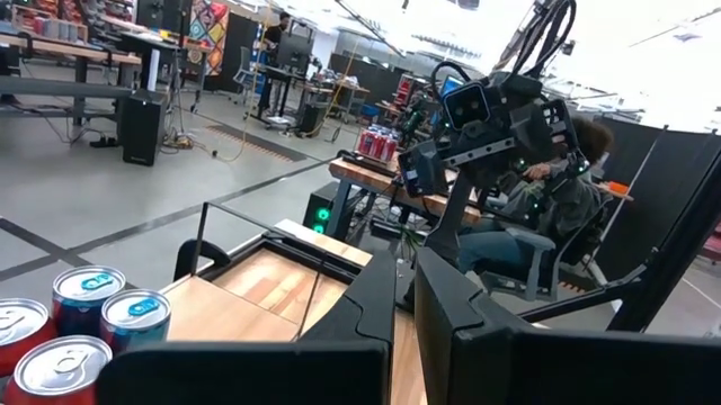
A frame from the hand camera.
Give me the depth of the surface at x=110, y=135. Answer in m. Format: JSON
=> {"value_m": 3.635}
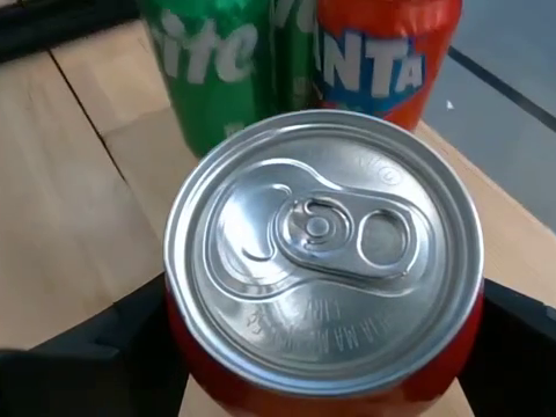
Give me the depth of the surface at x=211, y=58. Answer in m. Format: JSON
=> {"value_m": 0.178}
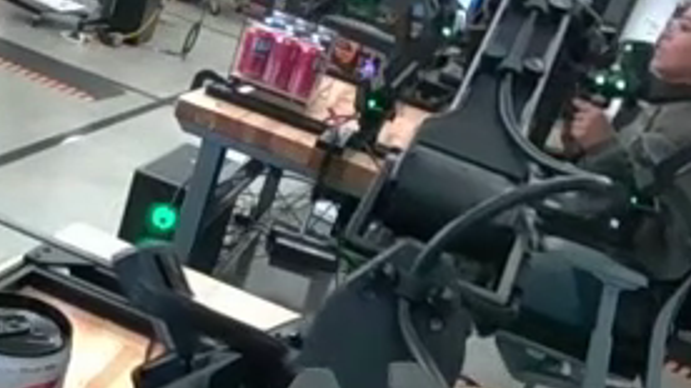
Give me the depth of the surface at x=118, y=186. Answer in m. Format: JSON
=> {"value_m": 3.580}
